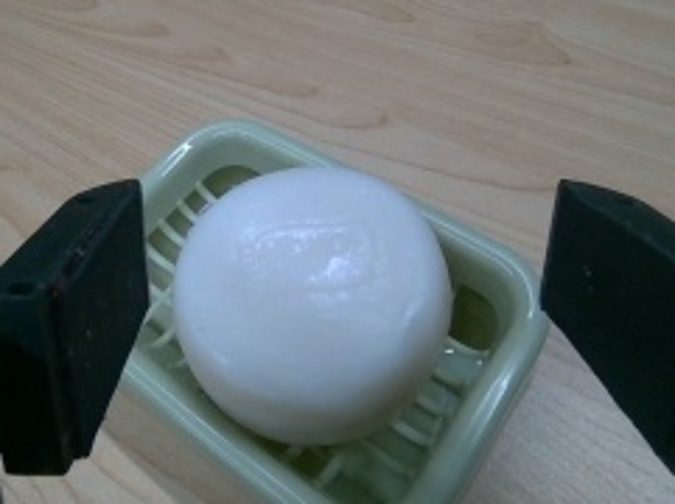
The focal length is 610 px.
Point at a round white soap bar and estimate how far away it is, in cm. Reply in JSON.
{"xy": [312, 278], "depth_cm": 13.7}
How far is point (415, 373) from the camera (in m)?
0.13
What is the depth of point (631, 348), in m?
0.08
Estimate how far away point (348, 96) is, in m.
0.24
